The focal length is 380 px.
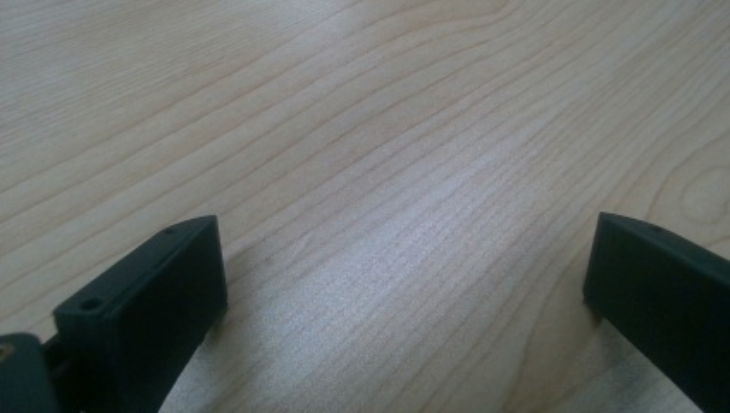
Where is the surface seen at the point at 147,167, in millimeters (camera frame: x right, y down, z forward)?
(-67, -12, 114)

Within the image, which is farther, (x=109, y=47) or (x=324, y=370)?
(x=109, y=47)

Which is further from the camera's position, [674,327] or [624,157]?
[624,157]

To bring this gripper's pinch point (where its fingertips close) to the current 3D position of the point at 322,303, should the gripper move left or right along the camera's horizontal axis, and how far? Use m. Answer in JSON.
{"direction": "left", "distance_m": 0.021}

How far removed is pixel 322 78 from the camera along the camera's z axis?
130 mm

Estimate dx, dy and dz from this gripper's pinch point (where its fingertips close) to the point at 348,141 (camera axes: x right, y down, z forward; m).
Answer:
(-0.015, -0.028, 0.004)

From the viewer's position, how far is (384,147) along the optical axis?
0.383 ft

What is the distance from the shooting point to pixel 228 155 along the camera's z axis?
116mm

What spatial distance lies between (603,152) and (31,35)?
8.13 inches

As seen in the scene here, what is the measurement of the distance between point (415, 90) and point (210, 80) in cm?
7.1

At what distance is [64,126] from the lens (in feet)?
0.397

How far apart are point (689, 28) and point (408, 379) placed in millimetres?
164

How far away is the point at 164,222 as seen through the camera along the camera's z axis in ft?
0.347

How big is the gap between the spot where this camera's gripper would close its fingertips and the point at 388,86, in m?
0.050

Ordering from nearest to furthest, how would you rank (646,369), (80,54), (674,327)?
(674,327) < (646,369) < (80,54)

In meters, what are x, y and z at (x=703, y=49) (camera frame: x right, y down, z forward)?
(0.123, -0.057, 0.135)

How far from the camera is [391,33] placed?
5.48 inches

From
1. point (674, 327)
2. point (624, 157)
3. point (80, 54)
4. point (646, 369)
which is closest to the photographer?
point (674, 327)

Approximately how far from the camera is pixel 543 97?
12.6 centimetres

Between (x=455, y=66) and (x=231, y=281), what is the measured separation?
10.2 centimetres

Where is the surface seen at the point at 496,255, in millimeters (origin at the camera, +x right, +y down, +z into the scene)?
(35, 13, 101)

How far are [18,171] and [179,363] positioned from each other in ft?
0.307

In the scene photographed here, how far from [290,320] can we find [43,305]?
0.064m

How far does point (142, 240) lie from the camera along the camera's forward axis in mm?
104

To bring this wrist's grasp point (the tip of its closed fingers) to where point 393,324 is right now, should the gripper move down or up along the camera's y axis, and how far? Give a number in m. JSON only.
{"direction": "down", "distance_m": 0.022}

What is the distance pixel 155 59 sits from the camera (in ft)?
0.440

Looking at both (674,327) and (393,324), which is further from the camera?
(393,324)
